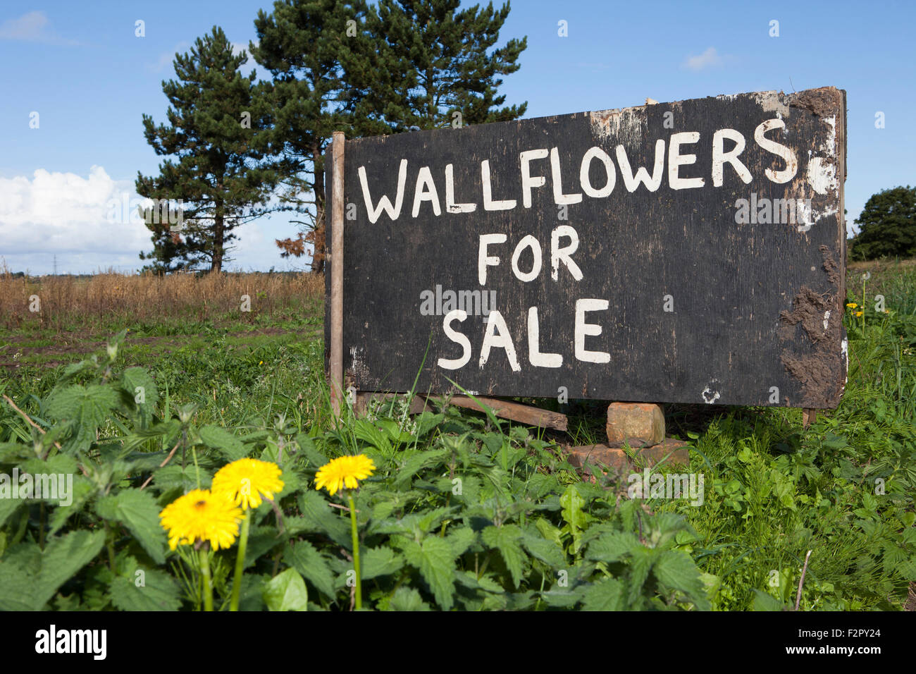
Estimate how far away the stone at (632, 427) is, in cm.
293.0
